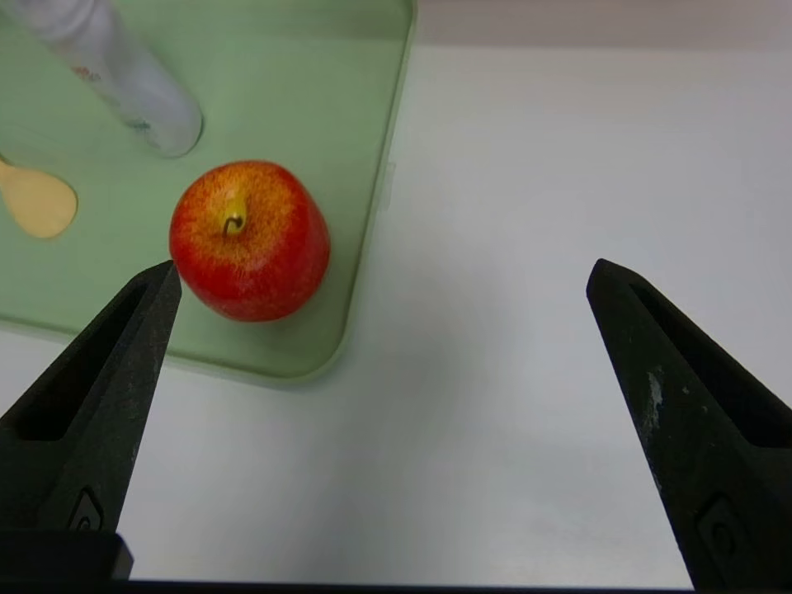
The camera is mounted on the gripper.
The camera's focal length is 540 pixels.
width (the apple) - 3 in
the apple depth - 10 in
